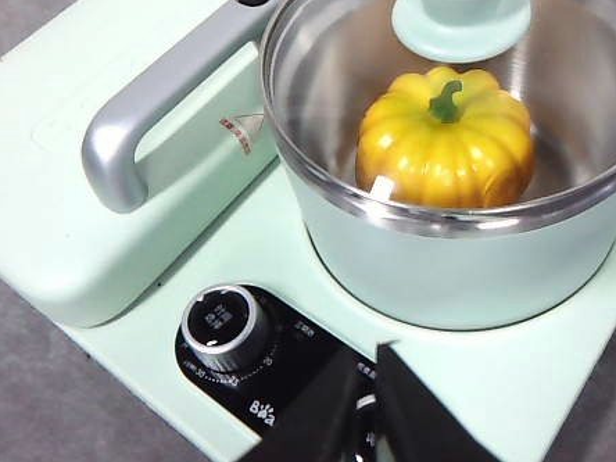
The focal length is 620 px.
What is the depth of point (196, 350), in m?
0.26
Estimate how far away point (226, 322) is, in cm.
26.3
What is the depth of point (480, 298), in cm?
24.5
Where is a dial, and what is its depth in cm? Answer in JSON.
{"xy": [224, 326], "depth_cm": 26.2}
